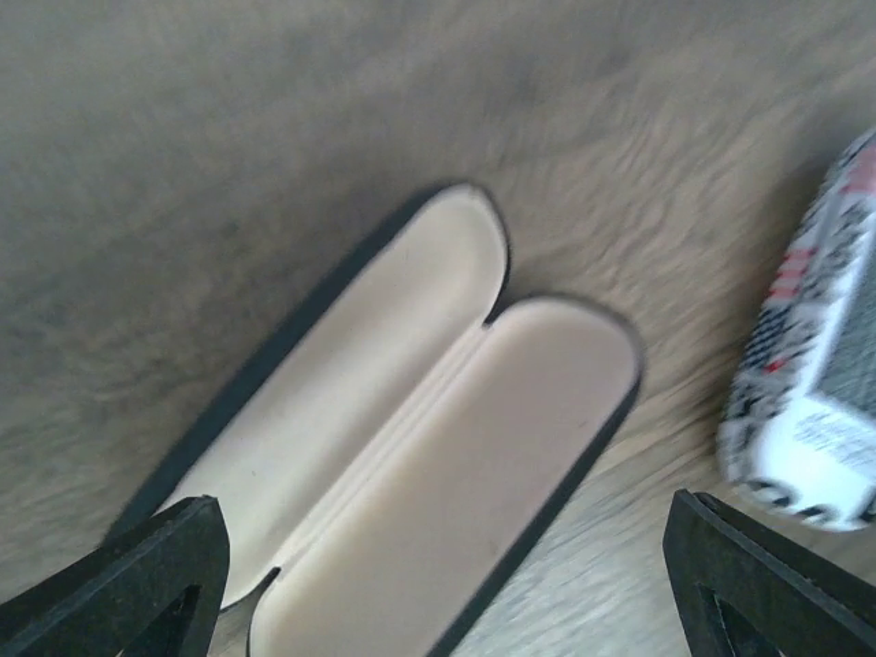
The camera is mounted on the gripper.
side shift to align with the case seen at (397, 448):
Left by 1.7 cm
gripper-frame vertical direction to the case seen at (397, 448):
Down
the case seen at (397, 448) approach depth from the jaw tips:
8.8 cm
